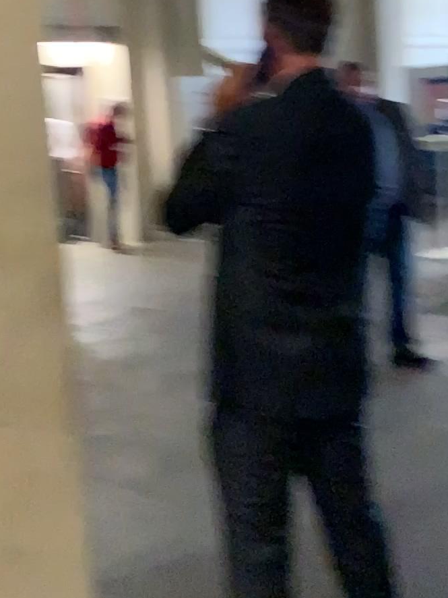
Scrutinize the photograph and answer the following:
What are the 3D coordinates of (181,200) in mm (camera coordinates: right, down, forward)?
(-92, -213, 2309)

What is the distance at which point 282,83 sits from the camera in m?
2.27

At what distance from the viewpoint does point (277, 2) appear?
2276mm

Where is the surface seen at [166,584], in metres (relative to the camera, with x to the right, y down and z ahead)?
(-0.19, 0.91, 3.51)

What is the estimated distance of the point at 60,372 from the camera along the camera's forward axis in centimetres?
255

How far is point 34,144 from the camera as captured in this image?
2407mm

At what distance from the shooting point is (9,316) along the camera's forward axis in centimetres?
241

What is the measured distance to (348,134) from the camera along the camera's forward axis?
2.32m

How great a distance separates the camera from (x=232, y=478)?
2.36 m

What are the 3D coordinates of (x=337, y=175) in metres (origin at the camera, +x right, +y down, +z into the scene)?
(0.24, -0.27, 2.31)

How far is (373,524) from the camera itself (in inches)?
102

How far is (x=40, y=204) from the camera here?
2436 mm
